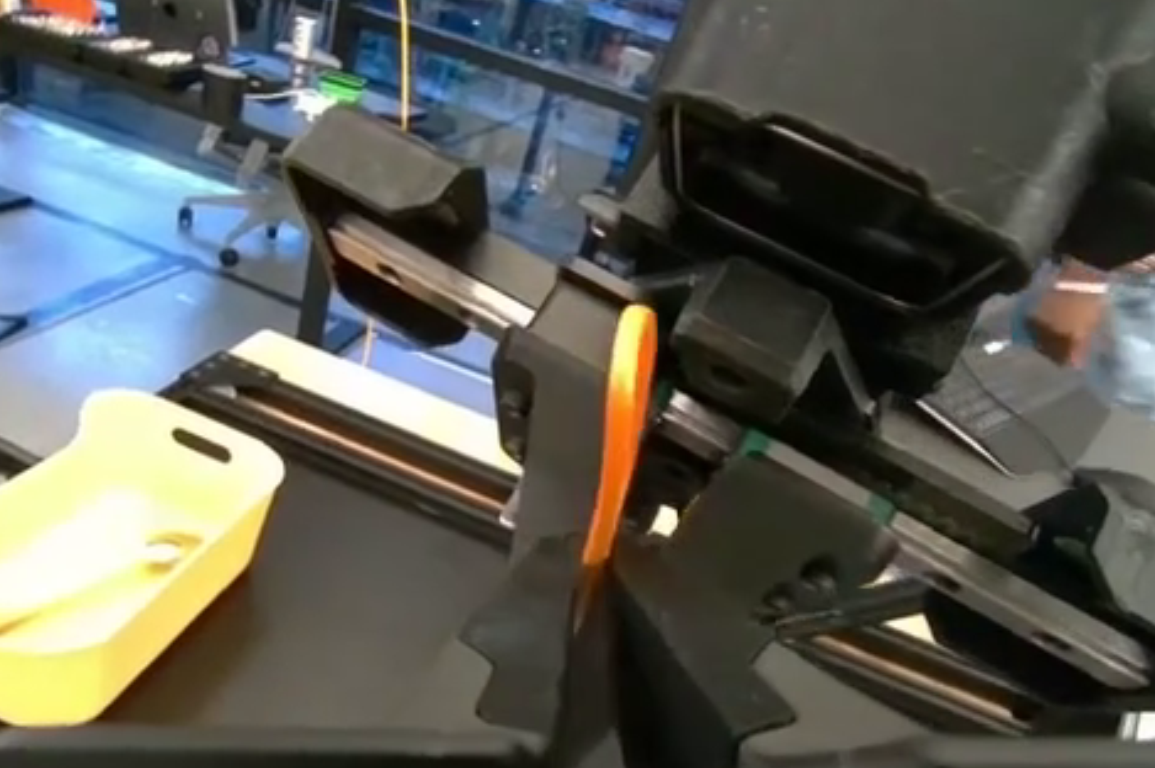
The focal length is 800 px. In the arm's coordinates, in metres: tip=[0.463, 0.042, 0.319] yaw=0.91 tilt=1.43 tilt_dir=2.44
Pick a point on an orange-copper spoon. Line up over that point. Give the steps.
Orange-copper spoon: at (621, 446)
Where the gripper would land: below the picture
Offset right in the picture ≈ -0.001 m
Offset up in the picture ≈ -0.002 m
Picture right, in the arm's axes = (cos(yaw), sin(yaw)) = (cos(0.91), sin(0.91)) = (0.614, 0.790)
Picture up, in the arm's axes = (-sin(yaw), cos(yaw)) = (-0.790, 0.614)
Move = offset right · picture right + offset up · picture up = -0.001 · (0.614, 0.790) + (-0.002) · (-0.790, 0.614) = (0.001, -0.002) m
Target = tip + move = (0.463, 0.042) + (0.001, -0.002) = (0.464, 0.040) m
Length of the move = √(0.001² + (-0.002)²) = 0.002 m
Already lined up (within 0.02 m)? 0.002 < 0.02, so yes
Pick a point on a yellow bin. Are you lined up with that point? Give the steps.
Yellow bin: at (60, 596)
Where the gripper would land: below the picture
Offset right in the picture ≈ -0.192 m
Offset up in the picture ≈ 0.267 m
Picture right, in the arm's axes = (cos(yaw), sin(yaw)) = (cos(0.91), sin(0.91)) = (0.614, 0.790)
Picture up, in the arm's axes = (-sin(yaw), cos(yaw)) = (-0.790, 0.614)
Move = offset right · picture right + offset up · picture up = -0.192 · (0.614, 0.790) + 0.267 · (-0.790, 0.614) = (-0.329, 0.012) m
Target = tip + move = (0.463, 0.042) + (-0.329, 0.012) = (0.134, 0.054) m
Length of the move = √((-0.329)² + 0.012²) = 0.329 m
Lined up (within 0.02 m)? 0.329 ≥ 0.02, so no
